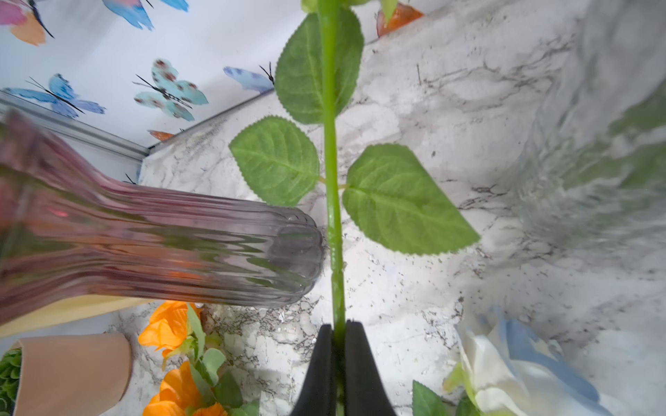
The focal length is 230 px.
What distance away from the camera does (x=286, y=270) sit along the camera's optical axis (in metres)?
0.199

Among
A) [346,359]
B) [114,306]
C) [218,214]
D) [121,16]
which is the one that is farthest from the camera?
[121,16]

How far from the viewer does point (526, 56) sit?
0.205m

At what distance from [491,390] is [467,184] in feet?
0.463

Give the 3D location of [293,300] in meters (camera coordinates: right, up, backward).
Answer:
(-0.042, -0.090, -0.238)

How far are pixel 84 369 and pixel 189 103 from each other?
0.421m

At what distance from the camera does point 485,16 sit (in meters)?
0.230

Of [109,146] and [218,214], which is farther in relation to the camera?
[109,146]

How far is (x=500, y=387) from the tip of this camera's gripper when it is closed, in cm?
9.3

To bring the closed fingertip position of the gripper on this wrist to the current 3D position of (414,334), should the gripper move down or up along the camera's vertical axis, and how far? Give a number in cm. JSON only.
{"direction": "down", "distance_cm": 5.1}

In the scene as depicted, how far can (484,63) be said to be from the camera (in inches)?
8.70

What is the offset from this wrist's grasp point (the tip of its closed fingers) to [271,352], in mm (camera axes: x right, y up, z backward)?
(-73, -104, -169)

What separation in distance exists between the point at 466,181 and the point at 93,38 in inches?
19.55

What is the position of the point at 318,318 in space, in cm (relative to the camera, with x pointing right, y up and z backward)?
(-1.7, -10.9, -24.4)

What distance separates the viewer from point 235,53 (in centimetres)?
33.9

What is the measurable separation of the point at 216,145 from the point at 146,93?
0.150 m

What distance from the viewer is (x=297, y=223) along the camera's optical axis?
229 millimetres

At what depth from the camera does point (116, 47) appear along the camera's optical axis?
0.330 m

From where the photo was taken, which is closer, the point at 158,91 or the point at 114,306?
the point at 114,306

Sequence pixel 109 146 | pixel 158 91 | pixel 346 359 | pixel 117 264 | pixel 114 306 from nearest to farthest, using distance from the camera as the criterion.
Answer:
pixel 346 359 → pixel 117 264 → pixel 114 306 → pixel 158 91 → pixel 109 146

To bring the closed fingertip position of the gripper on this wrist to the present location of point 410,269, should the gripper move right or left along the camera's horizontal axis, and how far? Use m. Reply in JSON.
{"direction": "right", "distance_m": 0.069}

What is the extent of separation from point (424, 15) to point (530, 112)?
0.165 meters

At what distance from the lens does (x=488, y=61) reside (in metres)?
0.219

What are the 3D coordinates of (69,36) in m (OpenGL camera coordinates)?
(-0.355, 0.212, -0.311)

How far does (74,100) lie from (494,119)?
0.653 m

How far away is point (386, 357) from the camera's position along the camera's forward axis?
206mm
